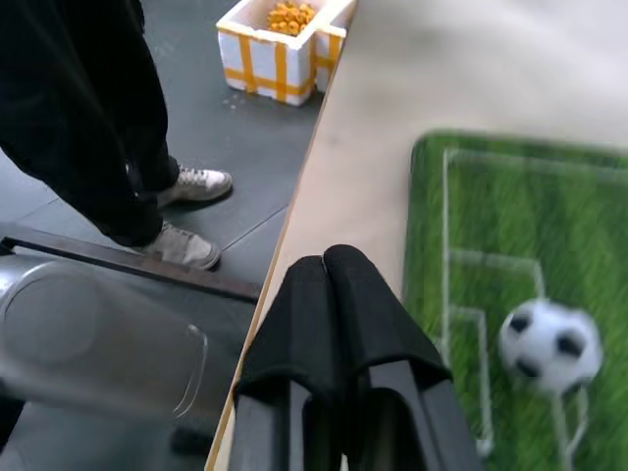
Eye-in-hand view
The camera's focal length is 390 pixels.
Prompt: Estimate how far from the lens the point at (273, 56) is. I need it in metres. A rough figure will do.
Response: Around 0.95 m.

Prompt: What's the length of the vector from the point at (25, 308) to the point at (293, 105) (metres)? A rough figure will do.
Response: Roughly 0.92 m.

Prompt: Distance from the point at (405, 151) to the point at (472, 249) (metres)? A rough figure will do.
Response: Somewhere around 0.05 m.

Prompt: Where along the depth axis is the point at (405, 151), counting from the camera (metres)? A rough figure will do.
Response: The depth is 0.16 m.

Prompt: the depth at the point at (518, 354) (metres)? A rough figure will do.
Response: Roughly 0.10 m.

Prompt: How do the point at (293, 105) and the point at (401, 212) compare, which is closer to the camera?
Response: The point at (401, 212) is closer to the camera.

Prompt: Is it the point at (25, 308) or the point at (472, 249) that's closer to the camera?
Response: The point at (472, 249), it seems.

Prompt: So how far is the point at (401, 212) from the point at (273, 56) (metres)? A rough figure will do.
Response: Somewhere around 0.92 m.

